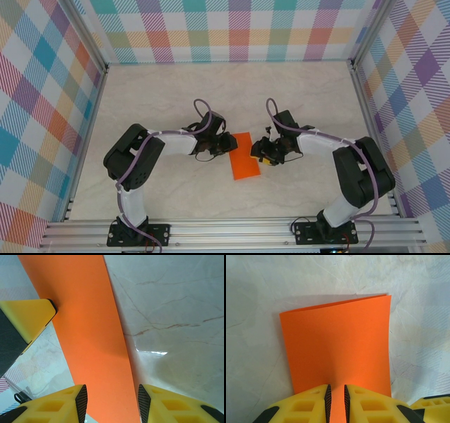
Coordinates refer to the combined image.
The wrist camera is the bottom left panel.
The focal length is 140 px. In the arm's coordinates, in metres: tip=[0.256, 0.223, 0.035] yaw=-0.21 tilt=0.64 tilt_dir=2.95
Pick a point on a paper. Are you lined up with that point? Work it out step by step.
Paper: at (87, 325)
Spot straight below the gripper: (131, 370)
Gap right in the image: about -0.045 m
Gap up in the image: about 0.030 m
Image right, in the arm's axes = (cos(yaw), sin(yaw)) = (cos(-0.21), sin(-0.21)) = (0.978, -0.208)
Image up, in the arm's axes = (-sin(yaw), cos(yaw)) = (0.208, 0.978)
Move = gap right * image right + gap up * image up = -0.045 * (0.978, -0.208) + 0.030 * (0.208, 0.978) = (-0.038, 0.039) m
Target = tip + move = (0.256, 0.223) + (-0.038, 0.039) = (0.218, 0.262) m
Length of the move = sqrt((-0.038)^2 + 0.039^2) = 0.054 m
Lined up (within 0.02 m)? 0.054 >= 0.02, so no
